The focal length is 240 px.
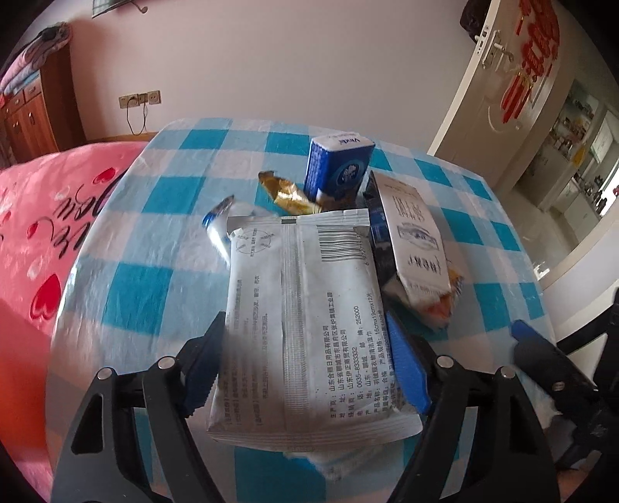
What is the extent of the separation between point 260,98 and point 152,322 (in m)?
1.312

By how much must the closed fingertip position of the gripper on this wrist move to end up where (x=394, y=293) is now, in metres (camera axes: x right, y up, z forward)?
(0.058, 0.009, 0.015)

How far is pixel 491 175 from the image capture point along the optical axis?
1.101 metres

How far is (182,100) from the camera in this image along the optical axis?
41.07 inches

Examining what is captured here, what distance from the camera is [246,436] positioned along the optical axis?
7.4cm

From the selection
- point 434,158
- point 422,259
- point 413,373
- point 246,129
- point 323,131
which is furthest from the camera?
point 434,158

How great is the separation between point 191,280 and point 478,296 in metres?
0.272

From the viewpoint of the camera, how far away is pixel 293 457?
10.4 centimetres

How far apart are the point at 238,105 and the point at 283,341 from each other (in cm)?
139.0

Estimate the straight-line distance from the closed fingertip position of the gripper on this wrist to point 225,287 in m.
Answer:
0.069

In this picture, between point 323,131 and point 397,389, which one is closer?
point 397,389

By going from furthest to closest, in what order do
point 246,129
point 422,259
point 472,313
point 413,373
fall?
1. point 246,129
2. point 472,313
3. point 422,259
4. point 413,373

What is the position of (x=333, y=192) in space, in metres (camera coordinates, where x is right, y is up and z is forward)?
(0.023, 0.050, 0.192)

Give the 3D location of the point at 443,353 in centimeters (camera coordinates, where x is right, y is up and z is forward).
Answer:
(11.4, -8.4, 16.0)

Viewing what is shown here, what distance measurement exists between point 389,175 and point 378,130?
3.863ft

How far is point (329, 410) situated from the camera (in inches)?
3.17

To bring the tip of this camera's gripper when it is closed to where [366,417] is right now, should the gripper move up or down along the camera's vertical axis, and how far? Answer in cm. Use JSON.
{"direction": "down", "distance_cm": 3.4}

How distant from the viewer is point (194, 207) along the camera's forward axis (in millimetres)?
201

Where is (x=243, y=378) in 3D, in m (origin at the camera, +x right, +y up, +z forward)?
(-0.026, -0.052, 0.086)

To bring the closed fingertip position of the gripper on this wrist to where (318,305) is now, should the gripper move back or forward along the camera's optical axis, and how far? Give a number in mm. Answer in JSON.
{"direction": "back", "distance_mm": 22}

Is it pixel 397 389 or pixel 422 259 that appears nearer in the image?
pixel 397 389

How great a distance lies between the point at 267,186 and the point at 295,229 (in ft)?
0.243

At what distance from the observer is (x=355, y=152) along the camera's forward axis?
171 millimetres

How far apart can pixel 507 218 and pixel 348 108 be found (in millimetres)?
1111

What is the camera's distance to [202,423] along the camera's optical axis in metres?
0.109

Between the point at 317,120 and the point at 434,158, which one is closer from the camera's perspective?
the point at 434,158

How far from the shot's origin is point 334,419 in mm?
79
